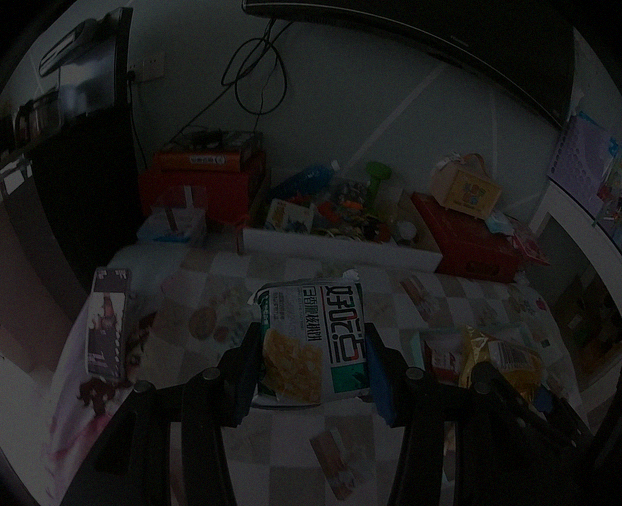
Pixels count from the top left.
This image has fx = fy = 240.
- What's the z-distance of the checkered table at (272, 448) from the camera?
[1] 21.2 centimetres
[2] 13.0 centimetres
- 1
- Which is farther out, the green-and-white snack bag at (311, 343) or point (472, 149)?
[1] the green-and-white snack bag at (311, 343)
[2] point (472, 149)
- 2
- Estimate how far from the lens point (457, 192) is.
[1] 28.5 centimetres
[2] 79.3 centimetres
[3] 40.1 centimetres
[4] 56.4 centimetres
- 4
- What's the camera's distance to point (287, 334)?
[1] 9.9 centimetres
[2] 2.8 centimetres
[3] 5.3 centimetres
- 1
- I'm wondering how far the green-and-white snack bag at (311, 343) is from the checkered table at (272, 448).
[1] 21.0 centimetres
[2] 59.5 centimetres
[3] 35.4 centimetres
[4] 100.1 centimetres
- 1
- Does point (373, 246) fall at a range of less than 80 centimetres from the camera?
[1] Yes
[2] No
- 1
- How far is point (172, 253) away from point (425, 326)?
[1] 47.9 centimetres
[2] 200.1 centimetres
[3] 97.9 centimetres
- 1
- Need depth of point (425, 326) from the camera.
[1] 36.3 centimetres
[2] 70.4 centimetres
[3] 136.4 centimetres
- 1
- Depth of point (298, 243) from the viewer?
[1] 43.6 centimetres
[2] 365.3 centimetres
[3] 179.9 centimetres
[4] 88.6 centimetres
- 1
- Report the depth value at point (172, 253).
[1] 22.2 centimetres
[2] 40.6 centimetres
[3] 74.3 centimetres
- 2
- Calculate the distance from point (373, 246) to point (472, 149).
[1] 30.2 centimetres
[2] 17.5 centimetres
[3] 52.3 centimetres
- 3
